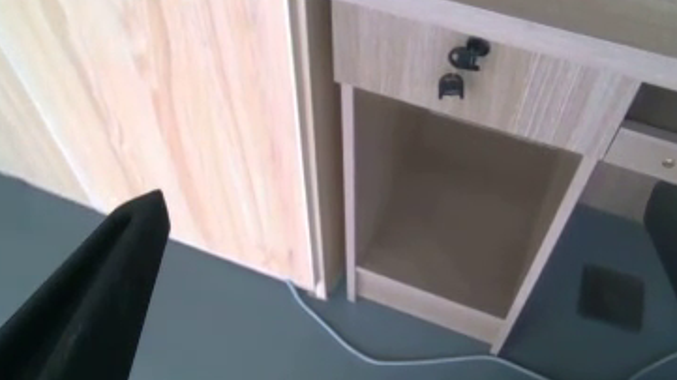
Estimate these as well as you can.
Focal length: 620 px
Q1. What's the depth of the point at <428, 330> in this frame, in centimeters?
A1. 108.0 centimeters, roughly.

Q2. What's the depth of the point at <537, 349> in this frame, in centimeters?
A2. 105.8 centimeters, roughly.

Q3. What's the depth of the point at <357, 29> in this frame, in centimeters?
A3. 60.9 centimeters, roughly.

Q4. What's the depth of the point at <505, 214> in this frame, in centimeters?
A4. 107.3 centimeters, roughly.

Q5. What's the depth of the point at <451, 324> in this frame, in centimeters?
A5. 104.5 centimeters, roughly.

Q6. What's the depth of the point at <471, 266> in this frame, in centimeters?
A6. 100.7 centimeters, roughly.

